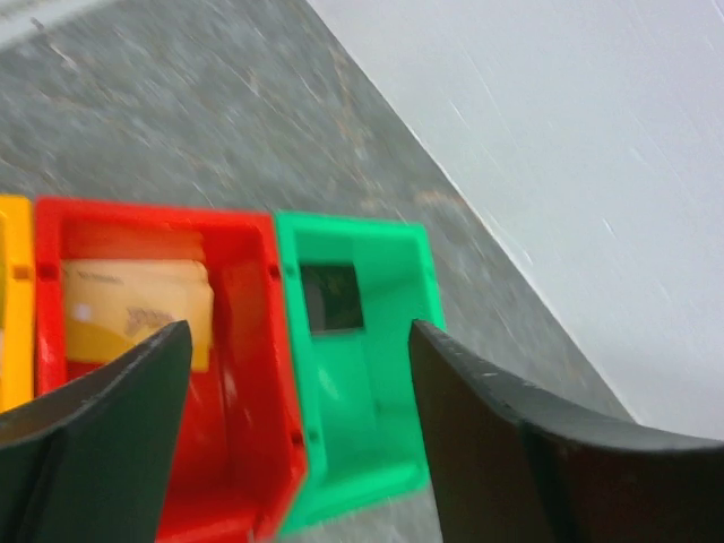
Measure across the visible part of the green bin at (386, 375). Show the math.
True size ≈ 18.0 cm
Edges: (358, 219), (364, 507)
Size in the image = √((364 − 358)² + (507 − 219)²) = 288 px
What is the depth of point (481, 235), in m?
0.502
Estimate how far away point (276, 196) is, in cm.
37.9
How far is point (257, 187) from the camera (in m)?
0.372
